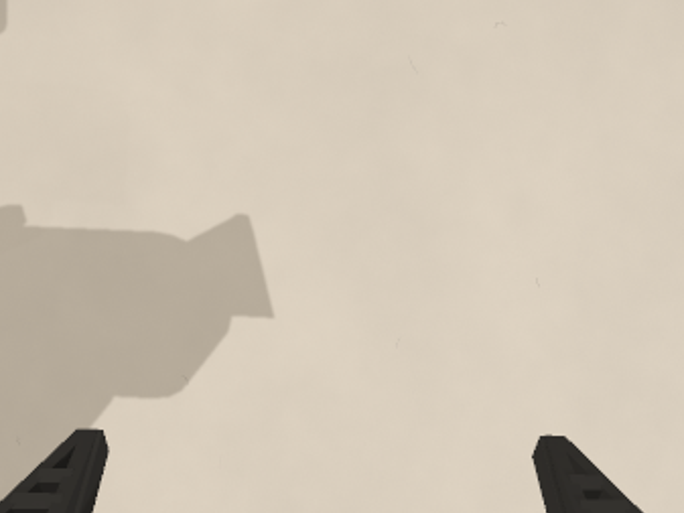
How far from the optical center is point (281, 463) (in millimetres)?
296

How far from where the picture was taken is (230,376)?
0.297 metres

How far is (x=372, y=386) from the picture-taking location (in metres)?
0.295

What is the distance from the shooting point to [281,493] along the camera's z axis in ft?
0.969

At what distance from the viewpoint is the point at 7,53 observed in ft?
0.992
